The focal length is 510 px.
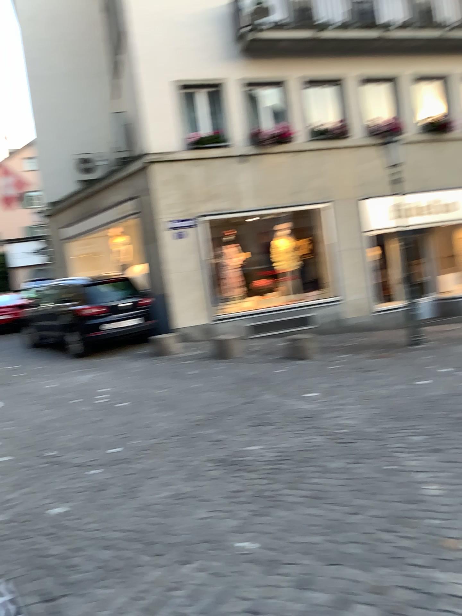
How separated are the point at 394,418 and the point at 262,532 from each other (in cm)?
228

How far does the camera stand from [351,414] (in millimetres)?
4988

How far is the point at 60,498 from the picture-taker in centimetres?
365

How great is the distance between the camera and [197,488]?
3562 mm

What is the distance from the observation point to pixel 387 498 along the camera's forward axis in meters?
3.17

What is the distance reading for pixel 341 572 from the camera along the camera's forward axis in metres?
2.42

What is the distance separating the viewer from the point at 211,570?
8.37 feet

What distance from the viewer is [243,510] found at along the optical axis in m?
3.17

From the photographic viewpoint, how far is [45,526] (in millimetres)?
3227

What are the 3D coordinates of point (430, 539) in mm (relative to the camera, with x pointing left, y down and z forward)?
(-1044, 1236, 2656)

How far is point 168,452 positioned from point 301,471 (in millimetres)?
1218

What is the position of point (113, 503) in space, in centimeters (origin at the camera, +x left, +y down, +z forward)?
(79, 137, 346)

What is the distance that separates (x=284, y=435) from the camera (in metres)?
4.53

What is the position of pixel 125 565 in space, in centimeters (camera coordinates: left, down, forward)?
(55, 138, 267)
